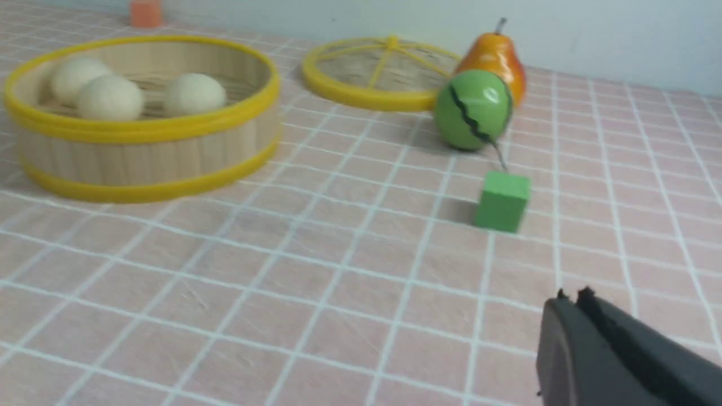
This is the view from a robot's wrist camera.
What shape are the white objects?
They are rounded, like balls or eggs.
Estimate depth: the green cube at (502, 201). Use a full sentence.
The camera is separated from the green cube at (502, 201) by 38.3 cm.
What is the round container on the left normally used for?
Holding or carrying things
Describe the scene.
A round, yellow-rimmed container holding white rounded objects sits at the left of a surface with a pinkish-brown and white grid pattern. Toward the back are a round yellow-rimmed item, an orange pear-shaped object, a green round object, a small green block and a small orange block. Part of a dark gripper shows at the lower right.
Depth to the surface at (130, 131), please. Use a full sentence.
From the lens, the surface at (130, 131) is about 37.0 cm away.
